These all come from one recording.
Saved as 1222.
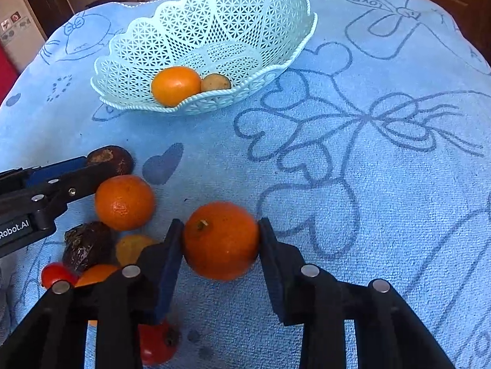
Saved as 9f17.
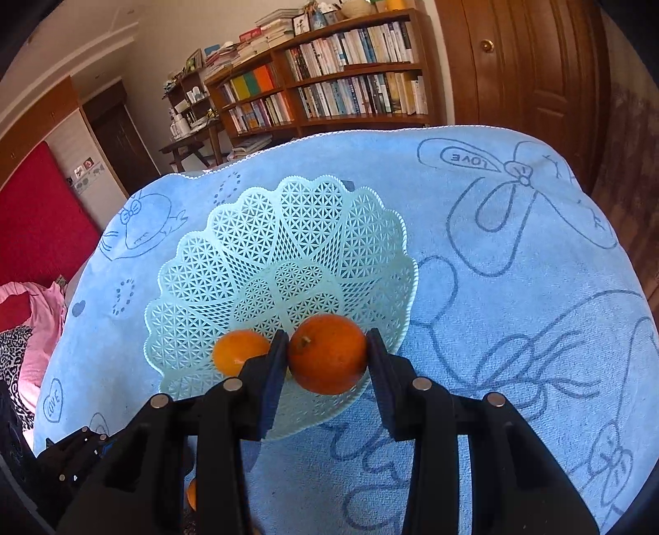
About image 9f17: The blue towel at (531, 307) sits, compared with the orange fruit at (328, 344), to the right in the photo.
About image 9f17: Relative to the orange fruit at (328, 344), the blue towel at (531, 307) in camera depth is farther.
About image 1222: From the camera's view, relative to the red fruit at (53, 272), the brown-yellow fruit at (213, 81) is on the right.
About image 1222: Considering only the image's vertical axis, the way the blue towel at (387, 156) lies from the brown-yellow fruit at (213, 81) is down.
